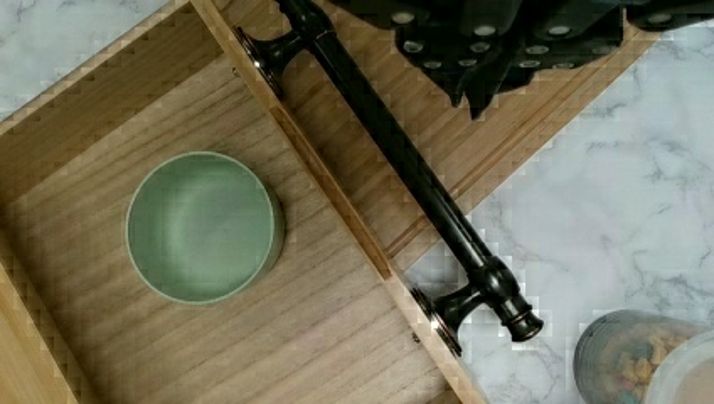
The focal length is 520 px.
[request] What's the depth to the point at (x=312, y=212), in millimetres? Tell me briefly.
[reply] Around 425 millimeters.
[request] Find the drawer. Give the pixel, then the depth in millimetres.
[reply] (x=223, y=344), 423 millimeters
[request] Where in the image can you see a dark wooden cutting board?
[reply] The camera can't see the dark wooden cutting board from here.
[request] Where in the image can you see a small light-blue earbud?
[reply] There isn't a small light-blue earbud in this view.
